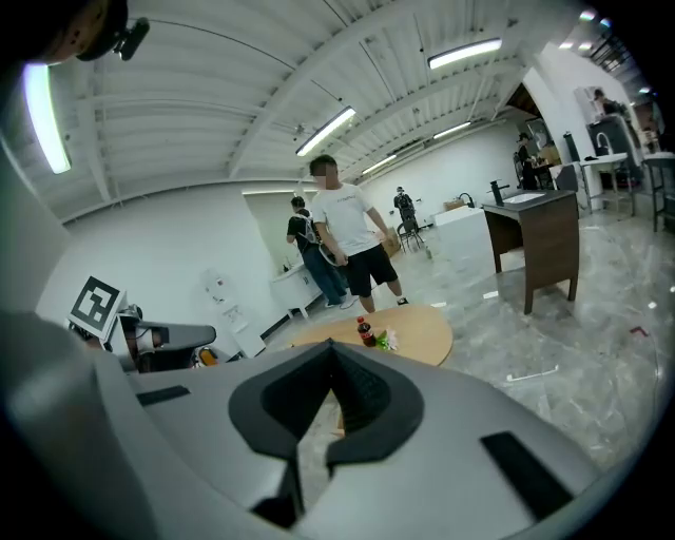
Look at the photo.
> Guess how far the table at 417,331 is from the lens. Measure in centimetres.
65.0 cm
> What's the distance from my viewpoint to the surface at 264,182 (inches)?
121.1 in
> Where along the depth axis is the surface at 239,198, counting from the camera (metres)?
2.563 m
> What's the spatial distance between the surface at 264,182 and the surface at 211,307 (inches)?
105.6 in
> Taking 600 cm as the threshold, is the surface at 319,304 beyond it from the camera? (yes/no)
no
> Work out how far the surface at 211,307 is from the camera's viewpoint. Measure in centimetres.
187.8 cm
